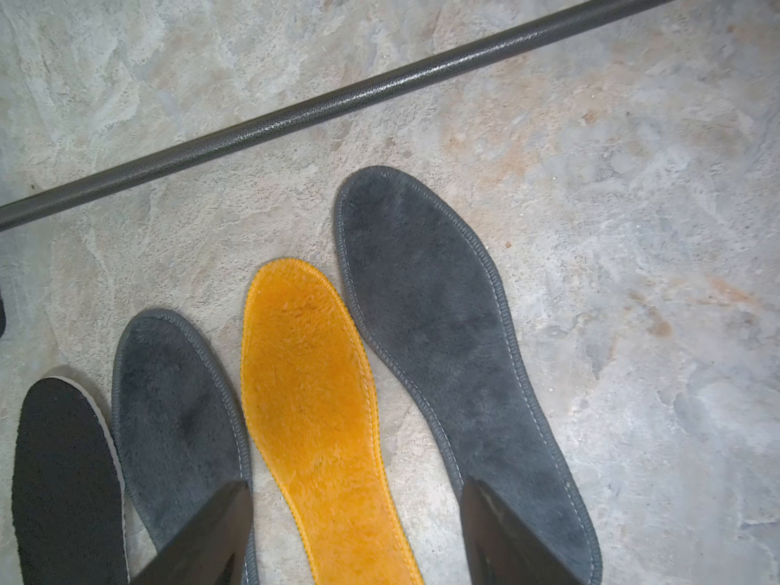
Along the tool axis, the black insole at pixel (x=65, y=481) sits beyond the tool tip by 72 mm.
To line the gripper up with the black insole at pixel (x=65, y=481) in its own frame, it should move 180 mm to the left and 92 mm down.
